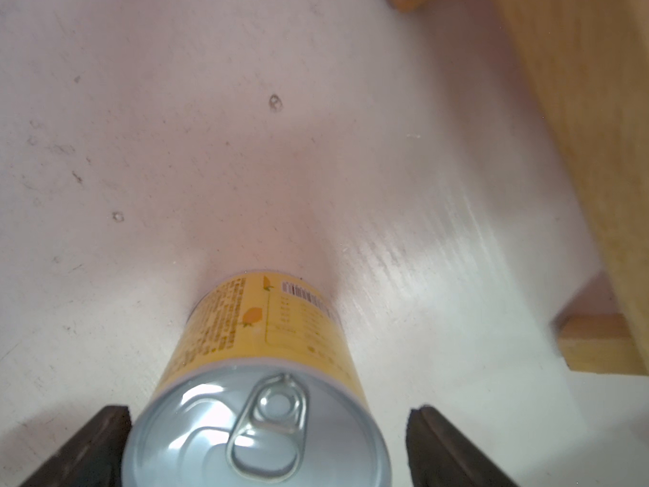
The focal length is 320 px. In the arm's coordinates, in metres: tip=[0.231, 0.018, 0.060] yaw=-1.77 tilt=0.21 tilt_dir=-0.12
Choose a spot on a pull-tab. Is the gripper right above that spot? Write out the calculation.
Pull-tab: pixel (269, 429)
Spot straight below the gripper: (278, 426)
Offset right in the picture ≈ -0.003 m
Offset up in the picture ≈ 0.003 m
Picture right, in the arm's axes = (cos(yaw), sin(yaw)) = (cos(-1.77), sin(-1.77)) = (-0.198, -0.980)
Picture up, in the arm's axes = (-sin(yaw), cos(yaw)) = (0.980, -0.198)
Move = offset right · picture right + offset up · picture up = -0.003 · (-0.198, -0.980) + 0.003 · (0.980, -0.198) = (0.004, 0.002) m
Goal = tip + move = (0.231, 0.018) + (0.004, 0.002) = (0.235, 0.020) m
Length of the move = √(0.004² + 0.002²) = 0.004 m
Lined up (within 0.02 m)? 0.004 < 0.02, so yes
